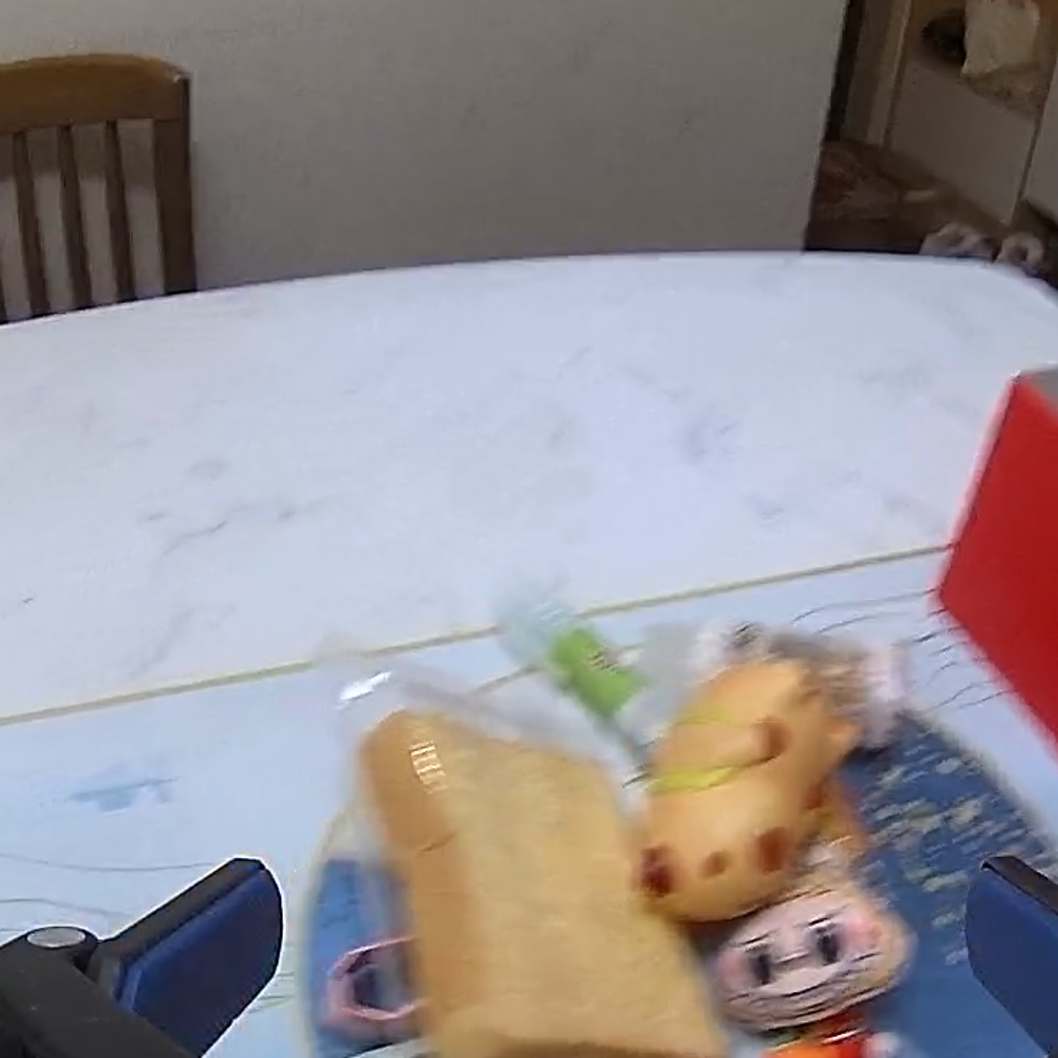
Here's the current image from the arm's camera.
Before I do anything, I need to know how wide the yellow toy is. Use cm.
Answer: approx. 4.9 centimeters
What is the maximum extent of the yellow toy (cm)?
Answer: approx. 7.8 centimeters
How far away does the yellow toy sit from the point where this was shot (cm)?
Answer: approx. 28.0 centimeters
